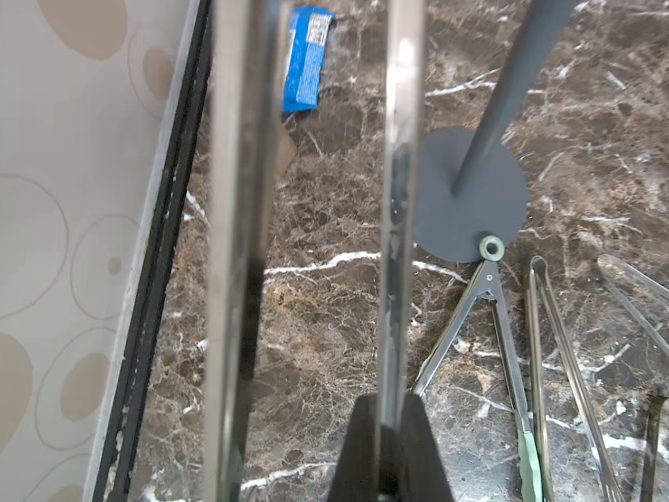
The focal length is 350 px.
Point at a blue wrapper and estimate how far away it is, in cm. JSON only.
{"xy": [311, 19], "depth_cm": 41.9}
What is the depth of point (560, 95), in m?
0.402
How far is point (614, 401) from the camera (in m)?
0.324
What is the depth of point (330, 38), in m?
0.429
